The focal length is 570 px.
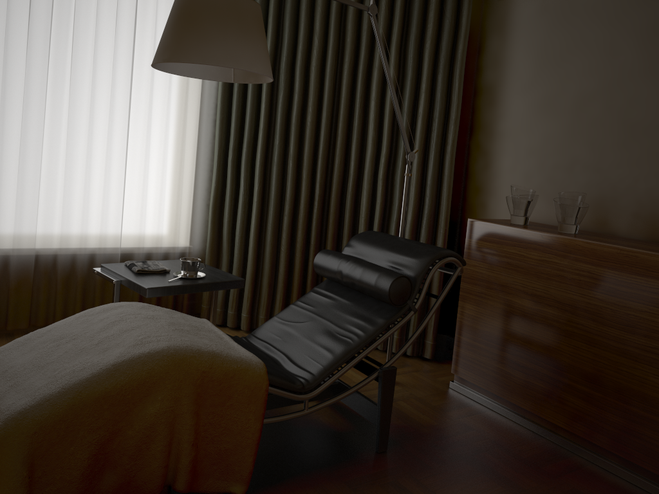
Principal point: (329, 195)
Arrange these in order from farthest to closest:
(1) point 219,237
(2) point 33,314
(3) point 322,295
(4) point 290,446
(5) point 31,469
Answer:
(1) point 219,237 > (2) point 33,314 > (3) point 322,295 > (4) point 290,446 > (5) point 31,469

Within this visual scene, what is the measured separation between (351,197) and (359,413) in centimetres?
144

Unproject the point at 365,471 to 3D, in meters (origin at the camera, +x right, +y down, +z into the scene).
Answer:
(0.13, 1.02, 2.09)

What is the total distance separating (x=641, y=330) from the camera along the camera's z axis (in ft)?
7.12

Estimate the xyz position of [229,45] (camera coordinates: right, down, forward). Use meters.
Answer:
(-0.34, -0.51, 1.95)

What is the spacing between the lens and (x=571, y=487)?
2121 millimetres

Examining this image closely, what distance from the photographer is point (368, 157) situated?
345 centimetres

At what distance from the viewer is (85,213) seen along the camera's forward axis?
326cm

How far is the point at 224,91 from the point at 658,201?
2451 mm

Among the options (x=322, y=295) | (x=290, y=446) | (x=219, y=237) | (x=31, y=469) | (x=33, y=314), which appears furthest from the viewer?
(x=219, y=237)

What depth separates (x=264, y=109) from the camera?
348 centimetres

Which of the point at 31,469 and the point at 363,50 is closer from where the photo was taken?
the point at 31,469

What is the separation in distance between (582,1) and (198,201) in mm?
2483

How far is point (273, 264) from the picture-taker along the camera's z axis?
353cm

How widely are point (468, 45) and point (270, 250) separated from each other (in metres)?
1.75

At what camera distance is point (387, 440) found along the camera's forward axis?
2253 millimetres

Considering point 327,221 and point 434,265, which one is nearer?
point 434,265

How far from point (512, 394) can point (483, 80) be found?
1799 millimetres

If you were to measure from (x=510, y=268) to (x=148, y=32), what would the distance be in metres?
2.44

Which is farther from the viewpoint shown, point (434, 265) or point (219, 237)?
point (219, 237)

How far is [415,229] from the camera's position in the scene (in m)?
3.37

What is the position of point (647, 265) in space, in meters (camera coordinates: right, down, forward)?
(1.21, 0.26, 2.16)

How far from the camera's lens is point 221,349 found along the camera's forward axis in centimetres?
190
